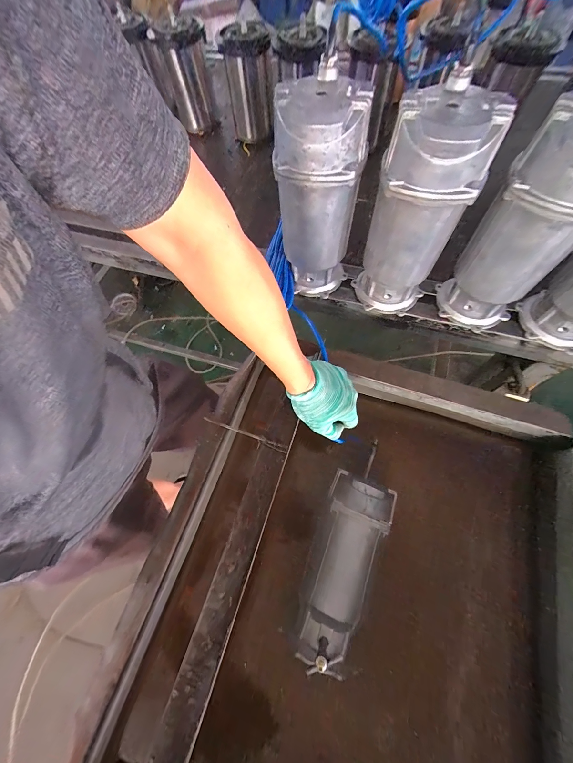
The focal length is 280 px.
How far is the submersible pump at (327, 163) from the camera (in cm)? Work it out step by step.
Opposite edges: (324, 60), (318, 295)
Real span: about 39.4 cm
Span in the image = sqrt((324 - 318)^2 + (295 - 60)^2) = 235 px
Depth = focal length * real span / span in the image = 280 * 39.4 / 235 = 46.9 cm
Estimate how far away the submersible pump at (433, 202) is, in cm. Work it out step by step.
Opposite edges: (471, 64), (365, 309)
Real span: about 42.3 cm
Span in the image = sqrt((471 - 365)^2 + (309 - 64)^2) = 267 px
Depth = focal length * real span / span in the image = 280 * 42.3 / 267 = 44.4 cm
